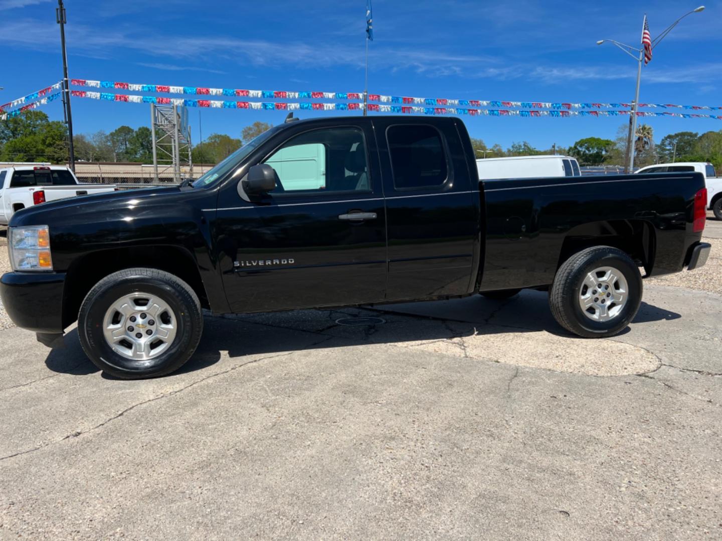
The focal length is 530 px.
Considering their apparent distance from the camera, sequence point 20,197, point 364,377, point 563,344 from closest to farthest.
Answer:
point 364,377 → point 563,344 → point 20,197

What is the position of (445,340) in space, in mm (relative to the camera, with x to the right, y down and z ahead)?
(765, 634, 4812)

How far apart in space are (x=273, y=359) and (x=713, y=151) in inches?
3630

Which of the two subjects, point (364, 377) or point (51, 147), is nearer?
point (364, 377)

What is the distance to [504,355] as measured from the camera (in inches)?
173

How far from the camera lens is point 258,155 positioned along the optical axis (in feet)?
13.4

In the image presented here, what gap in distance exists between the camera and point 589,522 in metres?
2.29

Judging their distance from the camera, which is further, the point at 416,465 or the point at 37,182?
the point at 37,182

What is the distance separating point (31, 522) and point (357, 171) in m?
3.04

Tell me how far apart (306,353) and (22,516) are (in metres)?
2.39

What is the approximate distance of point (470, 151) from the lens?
4.46 meters

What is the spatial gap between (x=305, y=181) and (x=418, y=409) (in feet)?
6.43

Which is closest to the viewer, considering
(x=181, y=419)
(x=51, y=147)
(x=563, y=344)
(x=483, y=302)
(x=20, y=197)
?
(x=181, y=419)

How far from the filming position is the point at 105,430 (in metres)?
3.19

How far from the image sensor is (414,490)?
254 cm

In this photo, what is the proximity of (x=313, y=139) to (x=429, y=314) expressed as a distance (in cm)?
240

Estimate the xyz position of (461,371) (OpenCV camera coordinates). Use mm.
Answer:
(761, 768, 4020)

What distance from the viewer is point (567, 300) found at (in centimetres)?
462

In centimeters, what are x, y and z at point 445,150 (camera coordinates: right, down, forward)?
(71, -100, 441)

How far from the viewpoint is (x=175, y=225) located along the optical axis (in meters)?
3.84

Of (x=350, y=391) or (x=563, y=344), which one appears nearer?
(x=350, y=391)

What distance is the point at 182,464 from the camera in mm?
2793

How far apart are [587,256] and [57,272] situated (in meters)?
4.22
